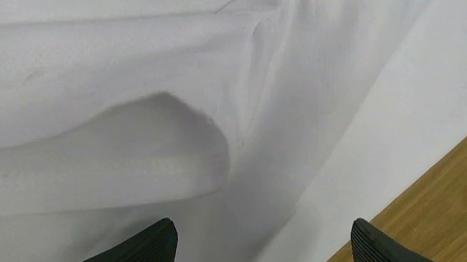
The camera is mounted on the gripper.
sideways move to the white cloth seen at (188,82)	3 cm to the left
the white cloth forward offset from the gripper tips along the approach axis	4 cm
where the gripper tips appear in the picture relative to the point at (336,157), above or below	below
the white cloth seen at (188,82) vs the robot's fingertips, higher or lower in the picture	higher
